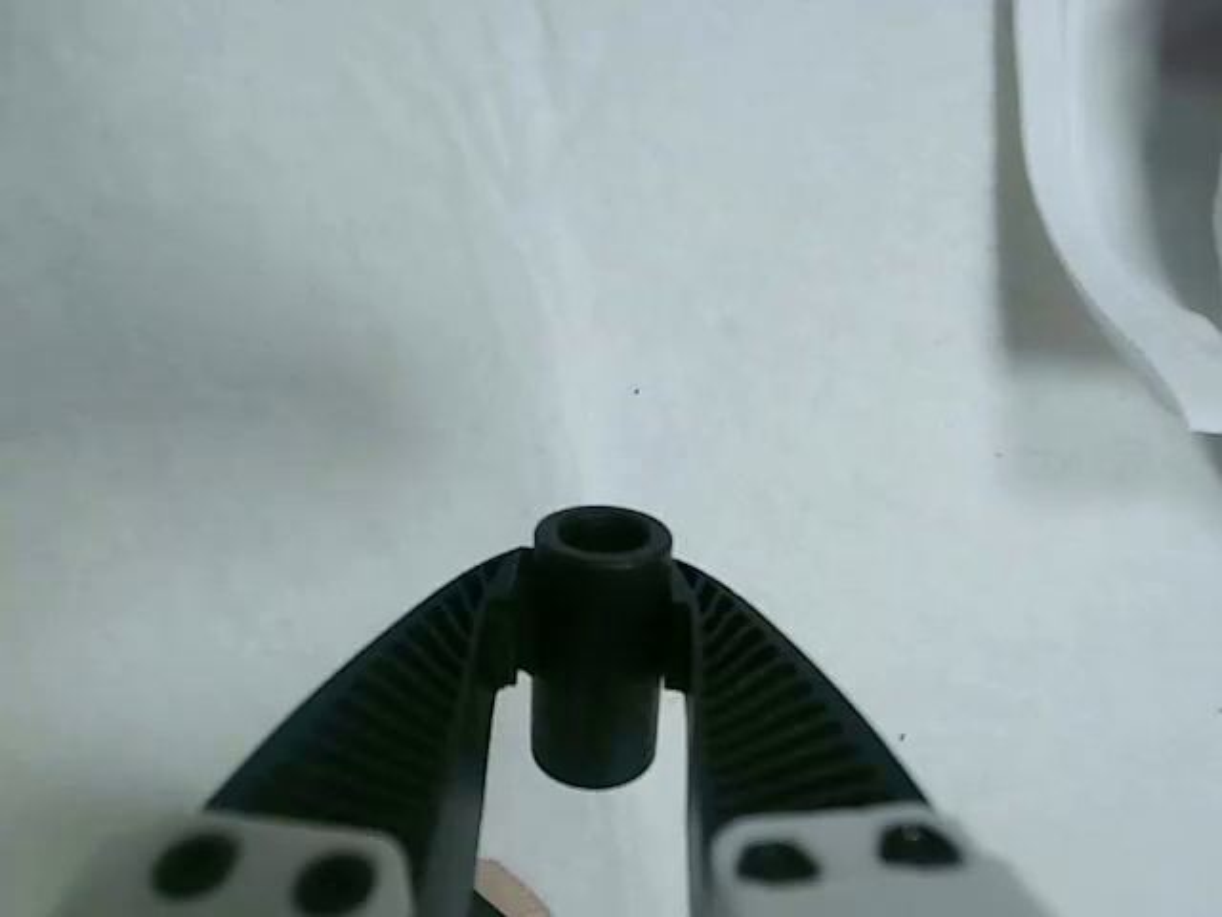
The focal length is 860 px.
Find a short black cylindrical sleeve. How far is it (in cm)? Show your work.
Location: (596, 673)
Opposite edges: (584, 785), (605, 509)
Apparent span = sqrt((605 - 584)**2 + (785 - 509)**2) = 277 px
Real span ~ 4.4 cm
Depth = focal length * real span / apparent span = 860 * 4.4 / 277 = 13.7 cm
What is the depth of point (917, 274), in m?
0.198
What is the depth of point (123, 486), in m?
0.194
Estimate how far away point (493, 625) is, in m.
0.118
